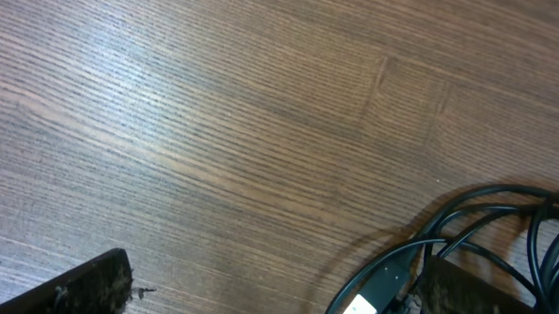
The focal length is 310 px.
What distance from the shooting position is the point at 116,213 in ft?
0.49

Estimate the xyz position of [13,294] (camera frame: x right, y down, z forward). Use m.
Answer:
(-0.130, 0.067, 0.146)

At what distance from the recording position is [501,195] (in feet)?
0.52

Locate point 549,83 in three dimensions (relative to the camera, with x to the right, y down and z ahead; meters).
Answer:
(0.147, -0.040, 0.164)

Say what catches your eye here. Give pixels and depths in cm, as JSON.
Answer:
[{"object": "USB plug", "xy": [368, 306], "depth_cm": 14.9}]

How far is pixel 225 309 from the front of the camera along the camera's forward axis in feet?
0.49

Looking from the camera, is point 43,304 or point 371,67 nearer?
point 43,304

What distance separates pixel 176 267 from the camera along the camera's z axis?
5.92 inches

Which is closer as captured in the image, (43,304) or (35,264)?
(43,304)

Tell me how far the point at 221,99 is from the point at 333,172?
0.07 meters

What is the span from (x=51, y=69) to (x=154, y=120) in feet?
0.19

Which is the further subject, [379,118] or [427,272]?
[379,118]

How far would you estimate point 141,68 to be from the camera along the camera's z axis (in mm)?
155

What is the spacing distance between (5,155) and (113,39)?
0.257ft

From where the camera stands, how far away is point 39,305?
0.199 feet

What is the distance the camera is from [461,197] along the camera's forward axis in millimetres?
157

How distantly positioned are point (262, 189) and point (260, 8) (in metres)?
0.09

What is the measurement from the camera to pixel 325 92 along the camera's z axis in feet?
0.52
